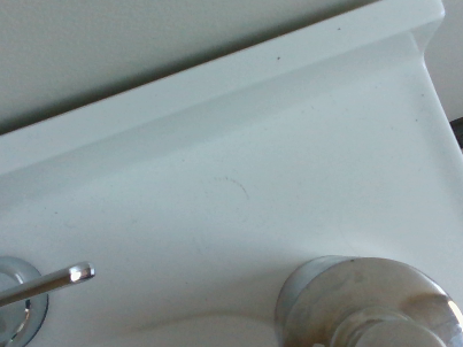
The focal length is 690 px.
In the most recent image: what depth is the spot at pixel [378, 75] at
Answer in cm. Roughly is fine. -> 38
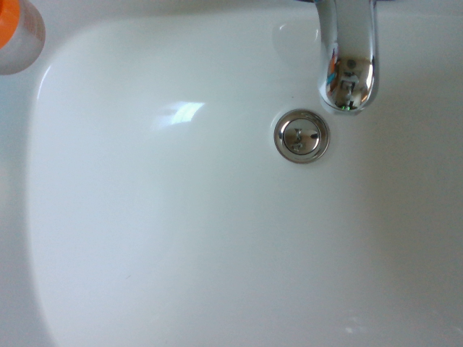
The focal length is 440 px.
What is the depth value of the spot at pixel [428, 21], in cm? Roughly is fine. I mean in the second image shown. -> 30
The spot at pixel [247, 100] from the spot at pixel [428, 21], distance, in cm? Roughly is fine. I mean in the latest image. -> 13
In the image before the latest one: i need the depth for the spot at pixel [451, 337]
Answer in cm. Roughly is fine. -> 23
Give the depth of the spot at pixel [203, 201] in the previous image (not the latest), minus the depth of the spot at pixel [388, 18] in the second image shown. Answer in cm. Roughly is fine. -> 8
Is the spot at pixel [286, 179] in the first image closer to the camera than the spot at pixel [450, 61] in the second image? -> no
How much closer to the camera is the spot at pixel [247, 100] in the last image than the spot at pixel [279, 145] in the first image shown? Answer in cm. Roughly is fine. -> 8
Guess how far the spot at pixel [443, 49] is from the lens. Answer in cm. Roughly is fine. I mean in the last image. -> 29
